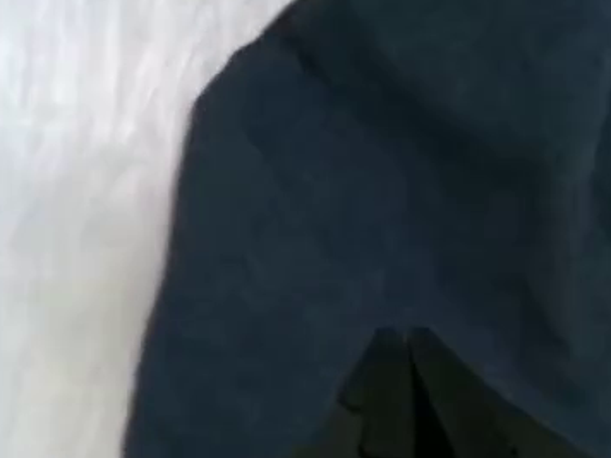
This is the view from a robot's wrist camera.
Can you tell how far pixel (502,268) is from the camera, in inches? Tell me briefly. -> Pixel (502,268) has a depth from the camera of 7.6 inches.
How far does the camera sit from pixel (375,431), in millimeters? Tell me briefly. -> The camera sees pixel (375,431) at a depth of 64 millimeters.
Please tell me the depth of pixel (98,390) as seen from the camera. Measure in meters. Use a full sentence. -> From the viewpoint of this photo, pixel (98,390) is 0.188 meters away.
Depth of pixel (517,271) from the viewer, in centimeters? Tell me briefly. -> Pixel (517,271) appears at a camera distance of 19.3 centimeters.
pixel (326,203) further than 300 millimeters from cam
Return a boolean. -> False
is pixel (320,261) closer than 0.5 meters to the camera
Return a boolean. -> True
